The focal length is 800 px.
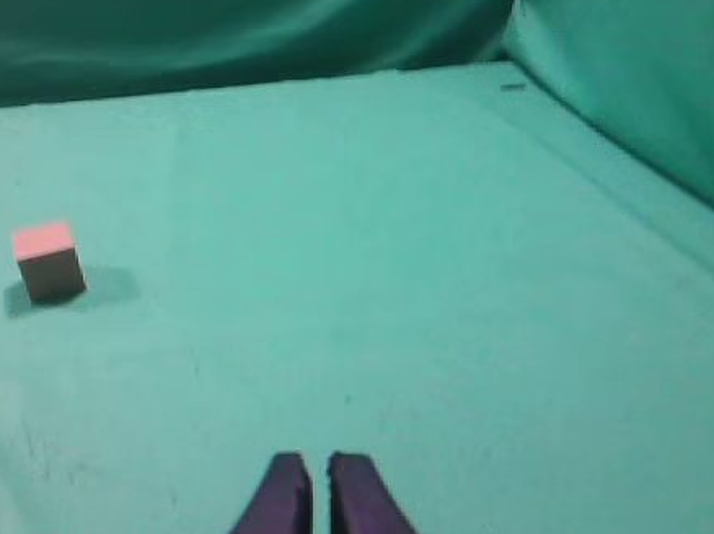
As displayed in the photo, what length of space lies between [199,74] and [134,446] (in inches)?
16.70

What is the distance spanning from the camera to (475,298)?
409mm

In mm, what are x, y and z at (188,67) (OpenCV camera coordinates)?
(-143, -169, 677)

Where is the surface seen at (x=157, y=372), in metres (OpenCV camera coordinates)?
(-0.095, 0.050, 0.374)

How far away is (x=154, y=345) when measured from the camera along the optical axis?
1.282 ft

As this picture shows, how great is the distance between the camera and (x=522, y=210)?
47.8cm

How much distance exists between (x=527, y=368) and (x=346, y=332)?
0.087 metres

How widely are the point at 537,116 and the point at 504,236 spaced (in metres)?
0.165

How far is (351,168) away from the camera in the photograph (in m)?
0.539

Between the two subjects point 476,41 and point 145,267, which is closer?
point 145,267

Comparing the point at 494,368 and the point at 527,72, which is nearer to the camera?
the point at 494,368

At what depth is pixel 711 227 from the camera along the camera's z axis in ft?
1.470

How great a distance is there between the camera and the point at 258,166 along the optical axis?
552 millimetres

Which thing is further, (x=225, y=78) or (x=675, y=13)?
(x=225, y=78)

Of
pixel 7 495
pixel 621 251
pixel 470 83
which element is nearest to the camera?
pixel 7 495

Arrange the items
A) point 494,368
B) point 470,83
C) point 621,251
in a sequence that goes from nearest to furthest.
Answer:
point 494,368, point 621,251, point 470,83

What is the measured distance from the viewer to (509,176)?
0.515 metres

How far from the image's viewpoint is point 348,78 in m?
0.675

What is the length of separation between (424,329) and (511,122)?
24.3cm

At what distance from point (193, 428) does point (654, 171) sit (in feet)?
1.081

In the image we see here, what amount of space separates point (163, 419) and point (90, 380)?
0.163 feet

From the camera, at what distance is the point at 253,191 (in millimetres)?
522

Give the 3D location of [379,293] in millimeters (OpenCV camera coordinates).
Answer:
(11, 14, 416)
